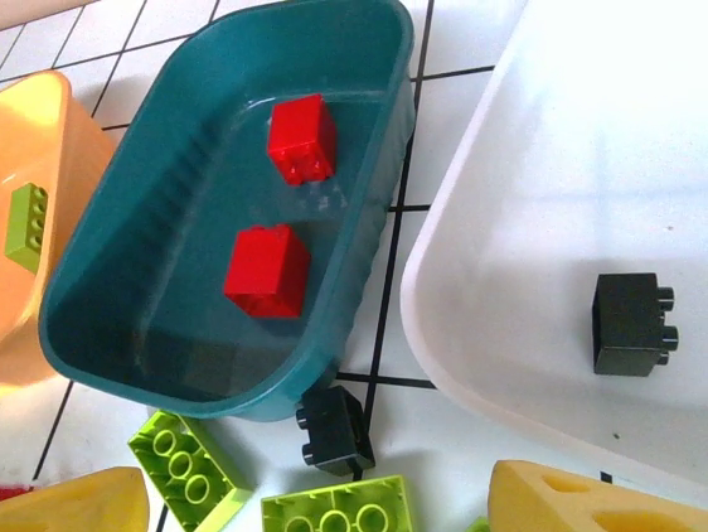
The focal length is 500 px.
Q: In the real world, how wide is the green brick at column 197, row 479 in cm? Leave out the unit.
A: 3.5
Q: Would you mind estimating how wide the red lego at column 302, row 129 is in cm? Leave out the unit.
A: 4.1
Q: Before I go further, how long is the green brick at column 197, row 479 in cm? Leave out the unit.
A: 6.7
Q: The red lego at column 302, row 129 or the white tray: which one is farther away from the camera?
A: red lego
